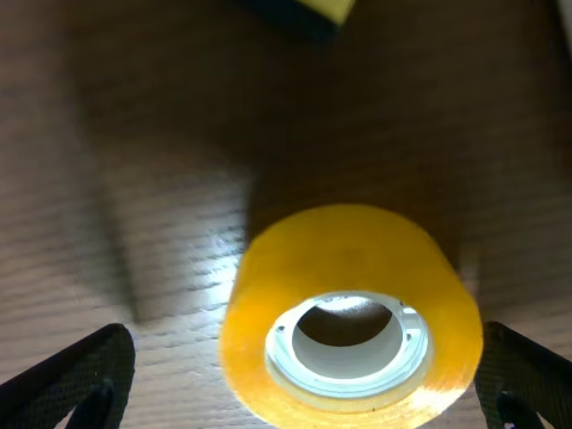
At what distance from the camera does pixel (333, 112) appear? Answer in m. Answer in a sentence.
Relative to the camera, pixel (333, 112) sits at a depth of 0.078 m.

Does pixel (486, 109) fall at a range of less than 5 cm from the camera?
No.

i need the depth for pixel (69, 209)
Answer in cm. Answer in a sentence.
The range from the camera to pixel (69, 209) is 9.1 cm.

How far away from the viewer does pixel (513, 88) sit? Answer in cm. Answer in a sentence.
Pixel (513, 88) appears at a camera distance of 7.4 cm.

